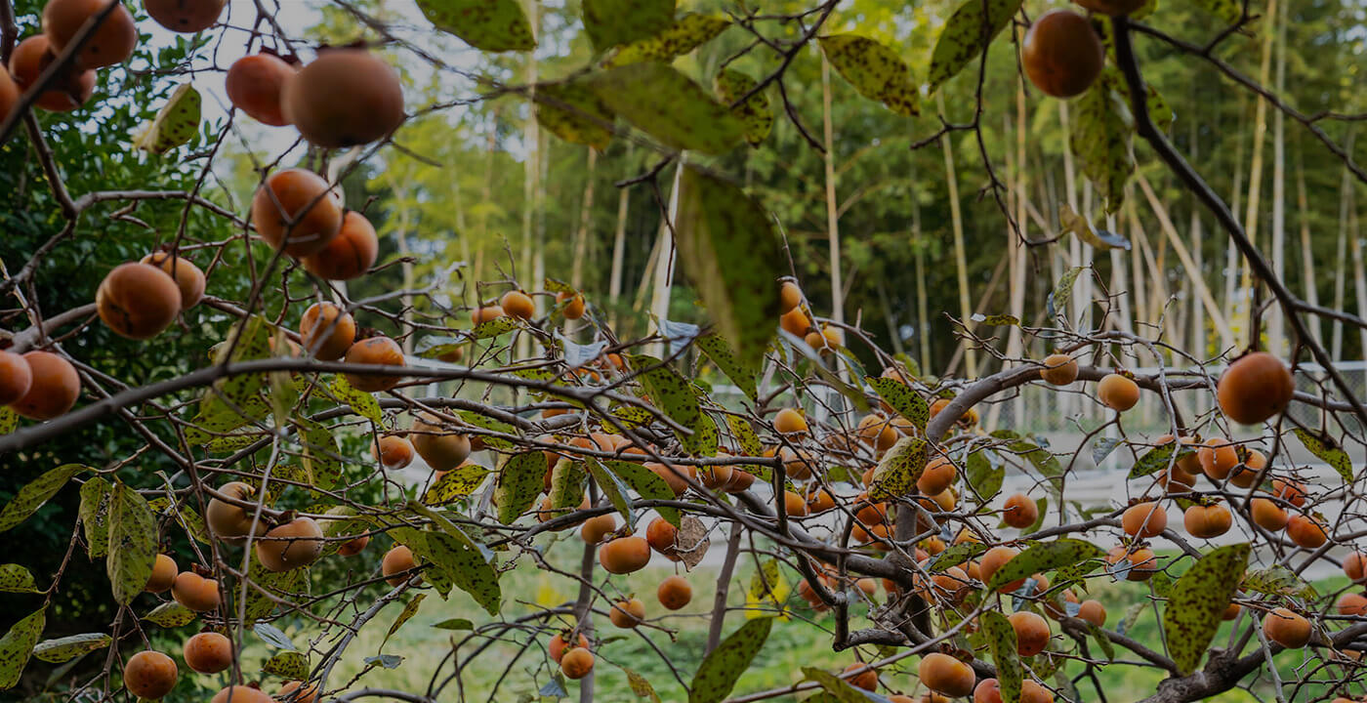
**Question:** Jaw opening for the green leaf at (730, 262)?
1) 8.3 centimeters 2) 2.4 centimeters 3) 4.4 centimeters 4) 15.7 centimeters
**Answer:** 3

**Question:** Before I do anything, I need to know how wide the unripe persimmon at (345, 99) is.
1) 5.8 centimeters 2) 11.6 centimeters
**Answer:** 1

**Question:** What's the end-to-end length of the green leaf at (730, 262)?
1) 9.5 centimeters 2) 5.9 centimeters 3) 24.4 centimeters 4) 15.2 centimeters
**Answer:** 1

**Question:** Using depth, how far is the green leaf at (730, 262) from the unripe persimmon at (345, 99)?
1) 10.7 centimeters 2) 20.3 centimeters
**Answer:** 2

